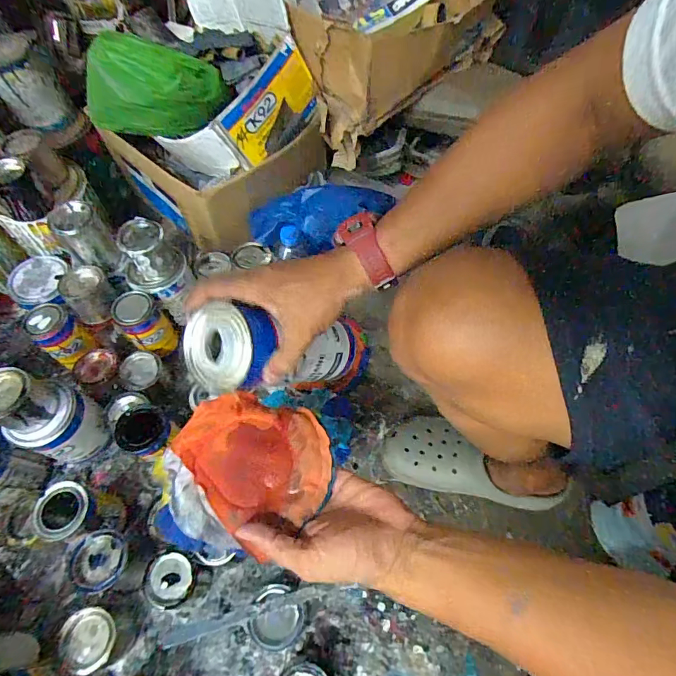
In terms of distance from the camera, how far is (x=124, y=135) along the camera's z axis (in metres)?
0.815

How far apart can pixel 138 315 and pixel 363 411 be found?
41.8 centimetres

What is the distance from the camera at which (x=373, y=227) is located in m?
0.390

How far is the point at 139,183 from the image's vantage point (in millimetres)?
910

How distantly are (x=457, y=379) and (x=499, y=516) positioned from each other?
1.522 feet

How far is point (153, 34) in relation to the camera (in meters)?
0.870

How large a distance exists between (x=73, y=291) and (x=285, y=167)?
1.437ft

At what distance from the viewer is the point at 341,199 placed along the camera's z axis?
2.632 ft

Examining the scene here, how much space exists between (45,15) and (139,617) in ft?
3.854

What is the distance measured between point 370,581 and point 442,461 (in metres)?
0.367

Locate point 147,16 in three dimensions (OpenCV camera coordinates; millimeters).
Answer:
(-378, -636, 850)

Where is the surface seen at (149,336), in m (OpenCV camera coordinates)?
(-0.327, -0.003, 0.747)

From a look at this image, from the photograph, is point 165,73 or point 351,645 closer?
point 351,645

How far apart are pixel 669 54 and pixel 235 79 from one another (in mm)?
714

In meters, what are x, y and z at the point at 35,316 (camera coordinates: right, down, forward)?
(-0.499, -0.036, 0.710)

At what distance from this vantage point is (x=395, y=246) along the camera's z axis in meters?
0.386

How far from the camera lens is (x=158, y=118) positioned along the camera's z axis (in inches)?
28.95

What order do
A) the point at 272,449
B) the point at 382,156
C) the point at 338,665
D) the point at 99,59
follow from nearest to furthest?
the point at 272,449
the point at 338,665
the point at 99,59
the point at 382,156

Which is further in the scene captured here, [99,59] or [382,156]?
[382,156]

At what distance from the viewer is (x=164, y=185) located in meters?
0.815

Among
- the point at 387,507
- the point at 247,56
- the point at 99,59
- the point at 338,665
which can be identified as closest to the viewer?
the point at 387,507

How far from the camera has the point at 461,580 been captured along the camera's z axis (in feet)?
1.004

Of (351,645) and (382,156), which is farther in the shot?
(382,156)
